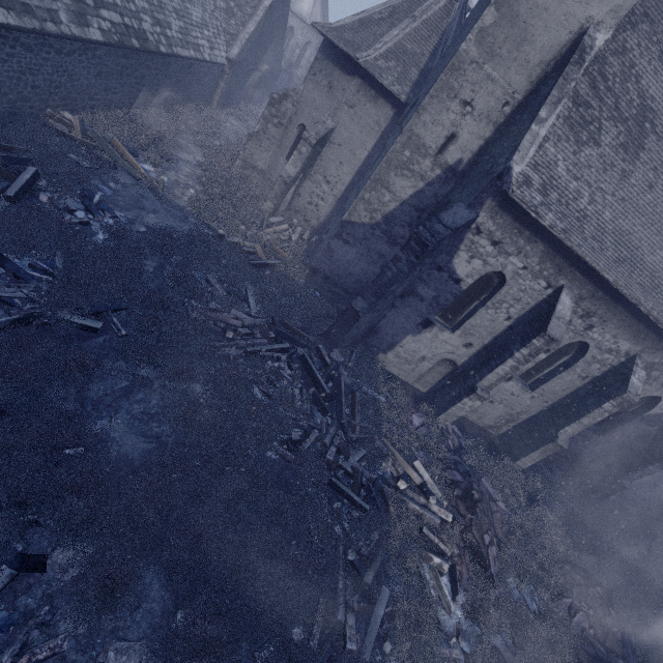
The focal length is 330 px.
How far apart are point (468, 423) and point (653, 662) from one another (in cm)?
789

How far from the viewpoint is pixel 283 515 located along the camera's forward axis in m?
6.76

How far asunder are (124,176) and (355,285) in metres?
9.26

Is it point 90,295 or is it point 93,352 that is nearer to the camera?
point 93,352

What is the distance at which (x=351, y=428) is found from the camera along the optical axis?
374 inches

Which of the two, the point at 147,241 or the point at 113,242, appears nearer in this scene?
the point at 113,242

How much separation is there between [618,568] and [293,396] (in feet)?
46.4

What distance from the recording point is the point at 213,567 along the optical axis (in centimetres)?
540

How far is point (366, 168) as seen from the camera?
14164mm

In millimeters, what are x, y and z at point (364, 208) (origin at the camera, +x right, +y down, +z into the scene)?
(1179, -4435, 11977)

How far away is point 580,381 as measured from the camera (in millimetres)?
12594

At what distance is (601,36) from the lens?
29.0 feet

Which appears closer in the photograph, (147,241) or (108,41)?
(147,241)

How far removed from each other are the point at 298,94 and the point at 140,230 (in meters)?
10.4

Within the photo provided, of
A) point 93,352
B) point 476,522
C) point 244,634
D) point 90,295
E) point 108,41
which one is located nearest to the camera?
point 244,634

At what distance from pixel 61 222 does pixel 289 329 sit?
6490mm

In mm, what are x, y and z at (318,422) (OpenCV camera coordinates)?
(-361, 2529, 9250)

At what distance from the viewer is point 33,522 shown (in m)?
4.83

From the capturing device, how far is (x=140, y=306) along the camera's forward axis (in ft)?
26.5

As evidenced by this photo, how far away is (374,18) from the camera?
1348cm

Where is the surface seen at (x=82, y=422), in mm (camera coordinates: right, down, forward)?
(-4389, 1597, 5840)

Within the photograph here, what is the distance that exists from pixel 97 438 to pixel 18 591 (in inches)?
87.1

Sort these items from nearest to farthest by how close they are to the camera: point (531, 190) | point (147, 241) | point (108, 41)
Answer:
point (531, 190), point (147, 241), point (108, 41)
